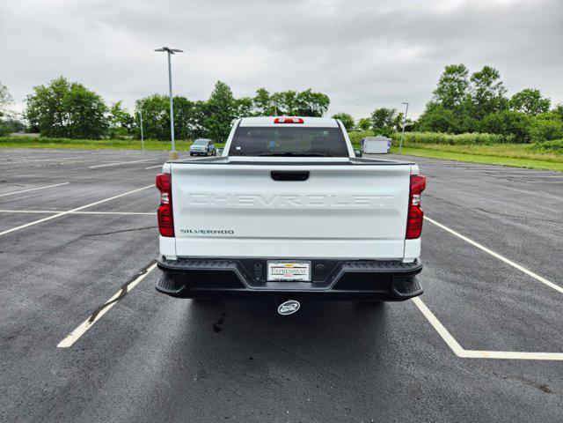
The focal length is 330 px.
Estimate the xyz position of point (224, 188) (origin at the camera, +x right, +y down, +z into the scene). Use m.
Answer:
(-0.43, -0.18, 2.50)

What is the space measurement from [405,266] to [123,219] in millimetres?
6945

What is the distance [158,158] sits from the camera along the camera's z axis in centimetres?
3209

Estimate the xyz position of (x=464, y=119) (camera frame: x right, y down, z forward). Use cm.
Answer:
(4247, -2139, 7606)

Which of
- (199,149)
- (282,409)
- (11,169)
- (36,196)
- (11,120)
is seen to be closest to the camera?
(282,409)

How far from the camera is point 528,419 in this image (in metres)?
2.25

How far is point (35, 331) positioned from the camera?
3252mm

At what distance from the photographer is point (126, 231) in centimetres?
673

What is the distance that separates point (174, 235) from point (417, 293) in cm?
198

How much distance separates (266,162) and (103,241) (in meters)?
4.79

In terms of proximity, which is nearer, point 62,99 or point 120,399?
point 120,399

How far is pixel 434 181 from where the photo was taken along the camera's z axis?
16.3 meters

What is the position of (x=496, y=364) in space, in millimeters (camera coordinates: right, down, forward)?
(1875, 1330, 2850)

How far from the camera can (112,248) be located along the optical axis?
18.7 ft

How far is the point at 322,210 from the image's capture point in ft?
8.26

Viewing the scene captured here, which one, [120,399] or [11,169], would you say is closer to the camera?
[120,399]

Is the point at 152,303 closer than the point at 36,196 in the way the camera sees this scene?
Yes

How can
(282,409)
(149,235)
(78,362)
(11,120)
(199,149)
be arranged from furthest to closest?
(11,120), (199,149), (149,235), (78,362), (282,409)

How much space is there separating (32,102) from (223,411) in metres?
99.0

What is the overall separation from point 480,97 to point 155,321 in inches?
3749

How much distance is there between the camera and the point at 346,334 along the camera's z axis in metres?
3.24

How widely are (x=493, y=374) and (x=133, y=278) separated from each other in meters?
4.19

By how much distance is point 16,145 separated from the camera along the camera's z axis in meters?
58.7
